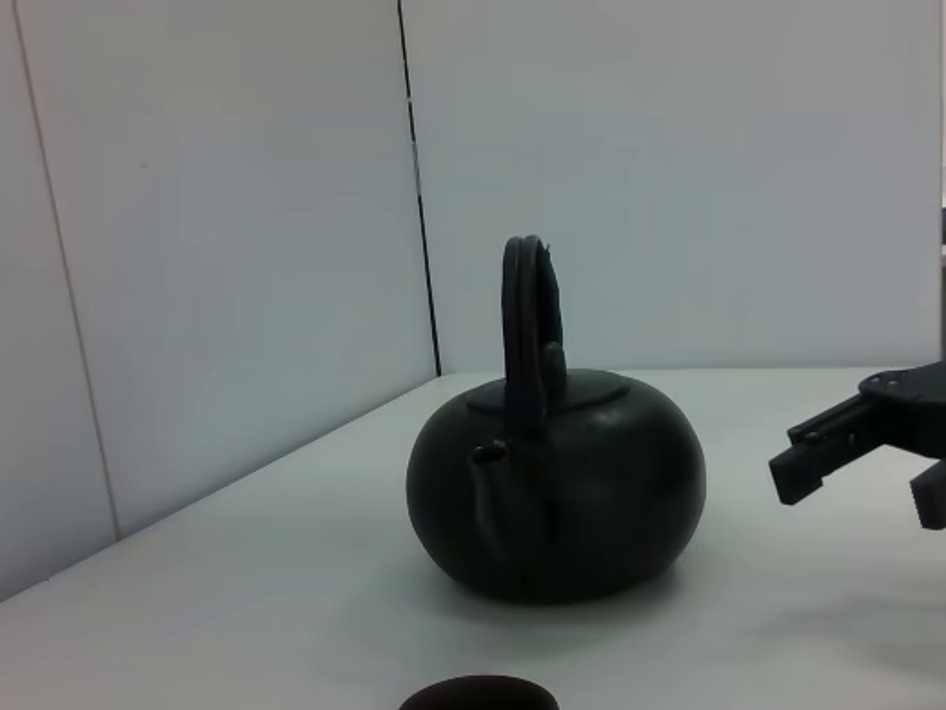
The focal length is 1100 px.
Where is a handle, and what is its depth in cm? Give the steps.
Position in the image: (532, 322)
Edge pixels: (530, 236), (536, 432)
Size in the image = √((536 − 530)² + (432 − 236)²) = 196 px
True size ≈ 8.5 cm
Distance = focal length × true size ÷ size in the image = 1100 × 8.5 ÷ 196 = 47.7 cm
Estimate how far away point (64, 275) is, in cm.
61.7
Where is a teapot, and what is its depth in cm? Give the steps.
Position in the image: (556, 476)
Edge pixels: (461, 394), (702, 505)
Size in the image = √((702 − 461)² + (505 − 394)²) = 265 px
True size ≈ 11.6 cm
Distance = focal length × true size ÷ size in the image = 1100 × 11.6 ÷ 265 = 48.2 cm
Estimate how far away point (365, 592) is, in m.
0.53
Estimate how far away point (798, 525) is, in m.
0.54
